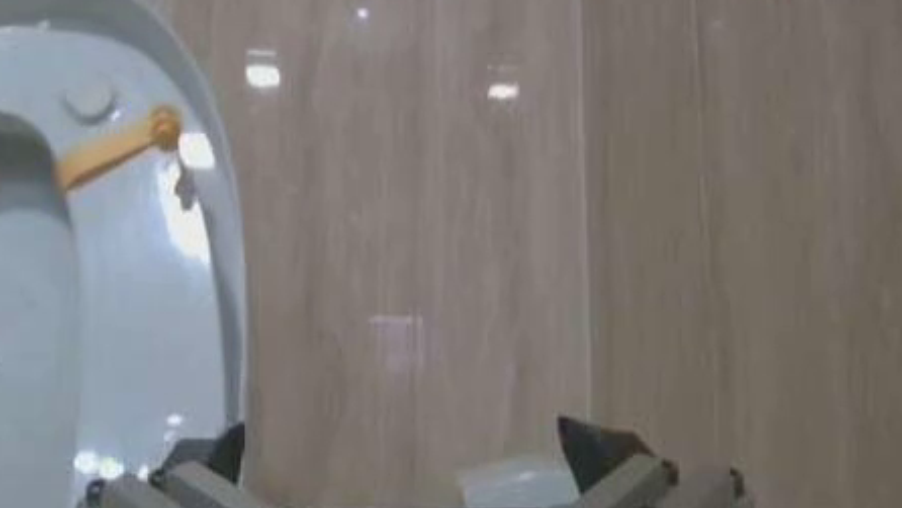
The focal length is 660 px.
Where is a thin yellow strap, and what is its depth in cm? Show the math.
Pixel: (116, 148)
Edges: (56, 169), (181, 123)
Apparent span = sqrt((181 - 56)^2 + (169 - 123)^2) = 133 px
True span ≈ 8.0 cm
Distance = focal length * true span / apparent span = 660 * 8.0 / 133 = 39.7 cm
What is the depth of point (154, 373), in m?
0.350
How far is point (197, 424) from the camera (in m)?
0.337
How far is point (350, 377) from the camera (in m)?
0.674
